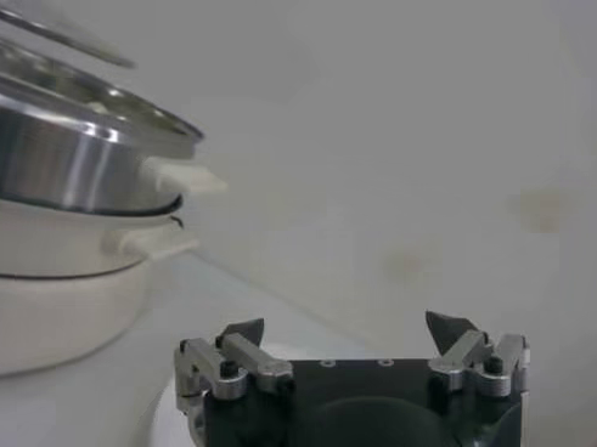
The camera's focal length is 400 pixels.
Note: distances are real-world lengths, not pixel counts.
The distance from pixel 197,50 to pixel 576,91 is 22.9 in.
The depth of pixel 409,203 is 24.0 in.
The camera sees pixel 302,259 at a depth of 26.1 in.
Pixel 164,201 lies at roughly 15.0 in from the camera.
